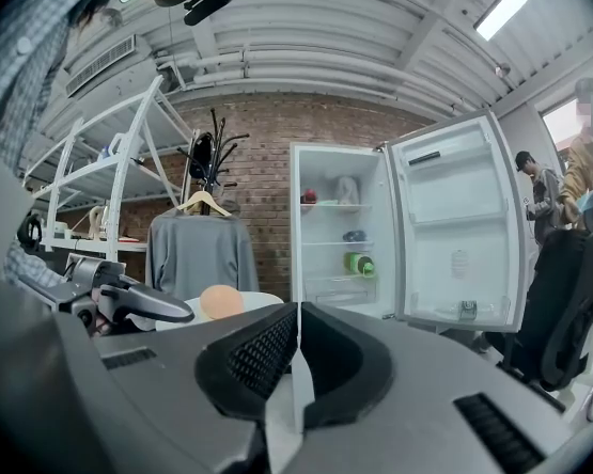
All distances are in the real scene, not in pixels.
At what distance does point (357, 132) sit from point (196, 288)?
65.31 inches

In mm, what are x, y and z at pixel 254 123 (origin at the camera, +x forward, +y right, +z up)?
(1210, -369, 990)

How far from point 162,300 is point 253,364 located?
13.8 centimetres

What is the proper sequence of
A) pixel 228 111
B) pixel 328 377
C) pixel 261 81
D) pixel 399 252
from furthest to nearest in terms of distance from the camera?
pixel 228 111 > pixel 261 81 > pixel 399 252 > pixel 328 377

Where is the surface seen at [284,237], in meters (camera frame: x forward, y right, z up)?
(1.180, -0.086, -0.004)

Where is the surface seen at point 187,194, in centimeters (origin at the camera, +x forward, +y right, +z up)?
(105.3, -81.1, 30.6)

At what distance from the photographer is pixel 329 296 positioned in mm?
744

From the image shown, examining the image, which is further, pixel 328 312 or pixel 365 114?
pixel 365 114

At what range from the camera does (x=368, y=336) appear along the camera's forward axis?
6.4 cm

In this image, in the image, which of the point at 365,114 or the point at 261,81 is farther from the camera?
the point at 365,114

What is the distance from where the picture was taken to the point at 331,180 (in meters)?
0.944

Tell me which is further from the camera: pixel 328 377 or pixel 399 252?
pixel 399 252

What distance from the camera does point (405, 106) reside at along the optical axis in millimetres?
1246

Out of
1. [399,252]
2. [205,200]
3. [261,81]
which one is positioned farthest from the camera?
[261,81]

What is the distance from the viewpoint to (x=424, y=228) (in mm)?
506

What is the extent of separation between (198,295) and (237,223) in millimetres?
363

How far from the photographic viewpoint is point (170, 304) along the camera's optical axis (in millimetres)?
139

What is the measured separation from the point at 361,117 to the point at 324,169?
1020 mm

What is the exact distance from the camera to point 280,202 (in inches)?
46.89

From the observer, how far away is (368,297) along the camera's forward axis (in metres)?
0.753

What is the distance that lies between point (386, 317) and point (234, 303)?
71.9cm

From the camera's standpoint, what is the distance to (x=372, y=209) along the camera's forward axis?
80.4 cm

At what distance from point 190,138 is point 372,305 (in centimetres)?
170.1
